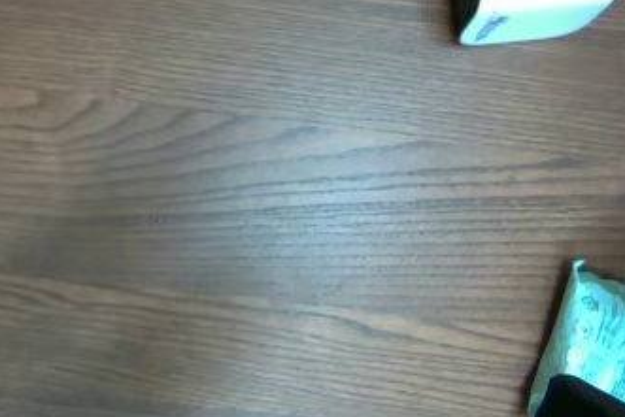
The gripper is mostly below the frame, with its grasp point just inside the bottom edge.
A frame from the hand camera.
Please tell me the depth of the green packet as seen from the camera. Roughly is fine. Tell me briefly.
About 39 cm from the camera.
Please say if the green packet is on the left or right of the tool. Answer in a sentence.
That's right.
